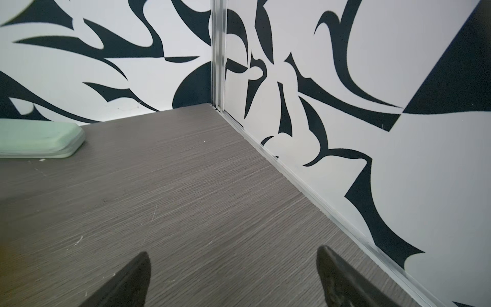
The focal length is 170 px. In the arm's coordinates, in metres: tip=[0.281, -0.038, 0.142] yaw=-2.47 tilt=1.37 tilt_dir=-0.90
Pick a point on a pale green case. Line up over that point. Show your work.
Pale green case: pixel (58, 142)
Spot straight below the gripper: below the image
Offset right in the image ≈ -0.315 m
Offset up in the image ≈ 0.212 m
Image right, in the arm's axes = (cos(yaw), sin(yaw)) = (cos(-2.47), sin(-2.47)) = (-0.783, -0.622)
Image up, in the arm's axes = (-sin(yaw), cos(yaw)) = (0.622, -0.783)
Move = offset right · image right + offset up · image up = -0.315 · (-0.783, -0.622) + 0.212 · (0.622, -0.783) = (0.379, 0.030) m
Goal = tip + move = (0.281, -0.038) + (0.379, 0.030) = (0.660, -0.008) m
Length of the move = √(0.379² + 0.030²) = 0.380 m
Lined up already (within 0.02 m)? 0.380 ≥ 0.02, so no
